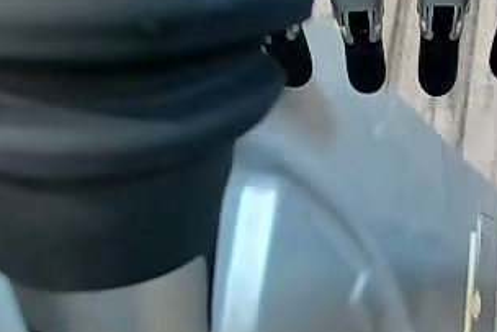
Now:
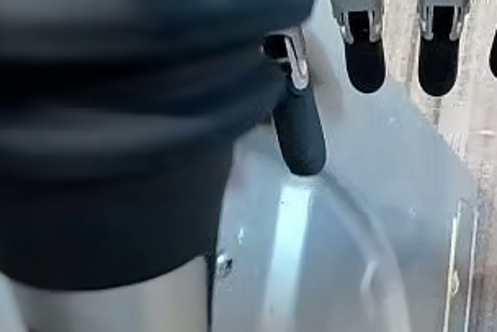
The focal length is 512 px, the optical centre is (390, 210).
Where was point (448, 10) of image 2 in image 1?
on the gripper
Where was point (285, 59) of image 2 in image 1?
hidden
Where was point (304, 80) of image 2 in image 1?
hidden
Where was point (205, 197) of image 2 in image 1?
on the gripper
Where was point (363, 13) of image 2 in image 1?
on the gripper
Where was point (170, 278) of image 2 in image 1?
on the gripper
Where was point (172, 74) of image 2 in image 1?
on the gripper
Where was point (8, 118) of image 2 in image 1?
on the gripper
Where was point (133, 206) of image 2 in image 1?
on the gripper
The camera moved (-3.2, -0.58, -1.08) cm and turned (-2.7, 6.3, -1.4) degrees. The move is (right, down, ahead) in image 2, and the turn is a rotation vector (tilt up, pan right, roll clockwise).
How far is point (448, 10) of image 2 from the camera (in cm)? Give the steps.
Match in image 1: it moves with the camera, so can't triangulate
Estimated depth ~ 15.0 cm
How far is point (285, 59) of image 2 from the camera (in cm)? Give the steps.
Match in image 1: hidden, so can't triangulate
Estimated depth ~ 13.4 cm
